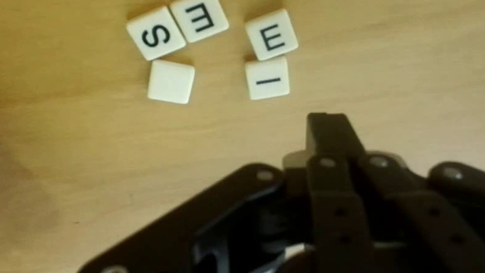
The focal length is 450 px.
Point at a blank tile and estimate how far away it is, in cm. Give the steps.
Position in the image: (171, 81)
Opposite edges: (149, 78), (192, 86)
Span in the image = √((192 − 149)² + (86 − 78)²) = 44 px
Actual span ≈ 1.9 cm
Depth = focal length × actual span / span in the image = 450 × 1.9 / 44 = 19.4 cm
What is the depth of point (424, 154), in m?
0.246
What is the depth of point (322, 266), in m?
0.079
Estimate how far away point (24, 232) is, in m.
0.250
